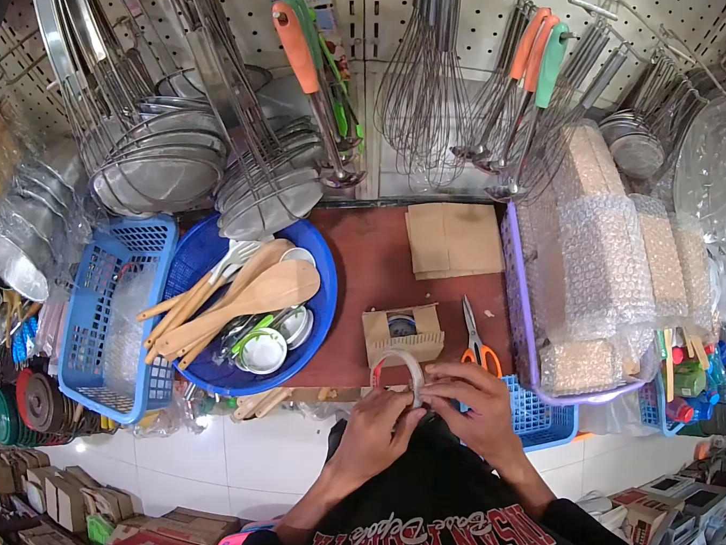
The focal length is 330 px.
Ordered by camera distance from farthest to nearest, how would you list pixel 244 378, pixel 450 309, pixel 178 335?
pixel 450 309 > pixel 244 378 > pixel 178 335

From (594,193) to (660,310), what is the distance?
0.607ft

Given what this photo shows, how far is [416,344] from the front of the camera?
1.781ft

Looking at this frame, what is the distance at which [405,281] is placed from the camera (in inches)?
27.04

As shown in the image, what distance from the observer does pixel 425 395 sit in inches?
13.02

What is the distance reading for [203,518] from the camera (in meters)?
1.07

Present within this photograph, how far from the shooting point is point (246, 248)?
1.888 ft

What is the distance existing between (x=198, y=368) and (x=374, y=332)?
0.35 metres

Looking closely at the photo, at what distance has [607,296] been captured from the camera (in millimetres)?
318

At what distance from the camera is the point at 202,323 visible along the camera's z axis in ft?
1.67

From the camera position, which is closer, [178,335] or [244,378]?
[178,335]

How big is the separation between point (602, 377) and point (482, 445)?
312 millimetres

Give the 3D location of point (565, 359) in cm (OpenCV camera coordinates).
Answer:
(32.7, 13.9, 45.0)

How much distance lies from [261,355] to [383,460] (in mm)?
324

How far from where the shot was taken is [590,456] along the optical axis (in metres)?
1.13

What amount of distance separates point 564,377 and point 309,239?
1.640 feet

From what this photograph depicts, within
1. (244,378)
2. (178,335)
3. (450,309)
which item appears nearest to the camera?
(178,335)

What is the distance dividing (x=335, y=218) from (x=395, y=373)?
0.41m

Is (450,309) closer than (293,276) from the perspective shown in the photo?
No

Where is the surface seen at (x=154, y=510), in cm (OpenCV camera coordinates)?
(-109.2, 119.0, 110.4)

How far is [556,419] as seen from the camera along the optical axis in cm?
89.0

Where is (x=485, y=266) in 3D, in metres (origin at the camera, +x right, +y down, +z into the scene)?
(0.261, -0.015, 0.673)
